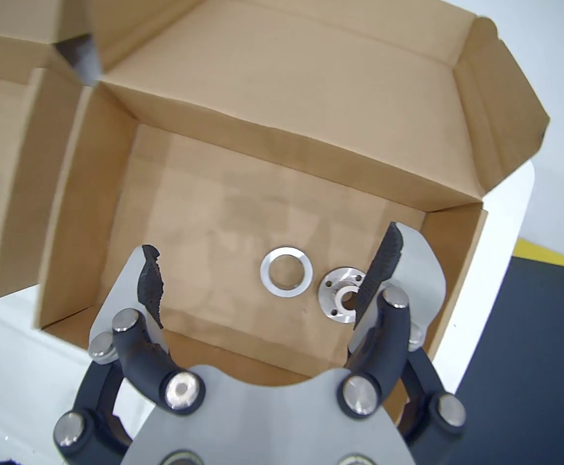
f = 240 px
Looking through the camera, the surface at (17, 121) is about 17.3 cm away.
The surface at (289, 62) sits 20.0 cm from the camera.
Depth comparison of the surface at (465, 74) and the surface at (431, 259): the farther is the surface at (465, 74).
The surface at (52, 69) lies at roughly 17.8 cm from the camera.
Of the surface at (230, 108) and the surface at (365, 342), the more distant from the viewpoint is the surface at (230, 108).
